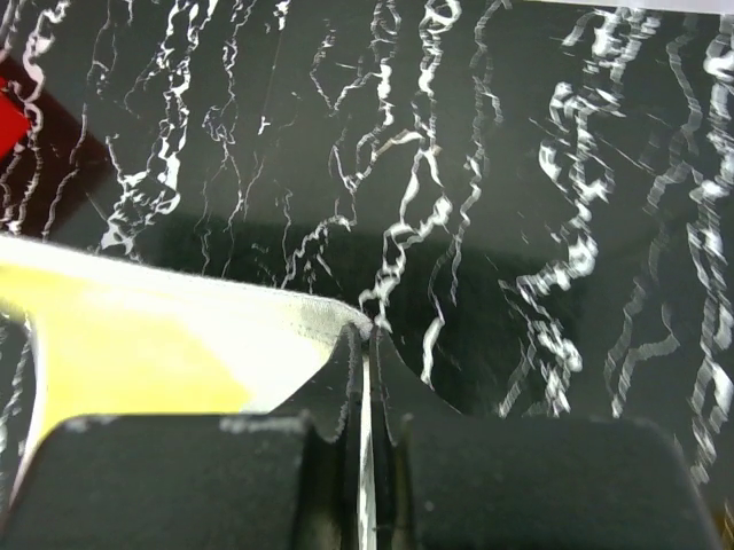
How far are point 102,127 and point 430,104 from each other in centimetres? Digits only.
27.4
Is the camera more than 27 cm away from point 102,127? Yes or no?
yes
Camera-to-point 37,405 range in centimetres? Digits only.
34.1
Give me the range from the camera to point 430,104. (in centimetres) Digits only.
35.2
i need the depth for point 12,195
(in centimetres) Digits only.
37.2
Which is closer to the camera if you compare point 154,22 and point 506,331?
point 506,331
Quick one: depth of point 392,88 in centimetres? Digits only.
35.7
